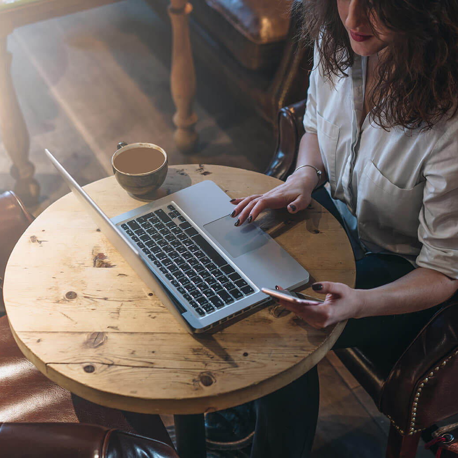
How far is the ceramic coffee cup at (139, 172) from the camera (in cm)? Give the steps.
Opposite edges: (112, 167), (167, 167)
Real span ≈ 12.4 cm
Apparent span = 167 - 112 = 55 px
Focal length ≈ 530 px
Depth = focal length · real span / apparent span = 530 · 12.4 / 55 = 119.5 cm
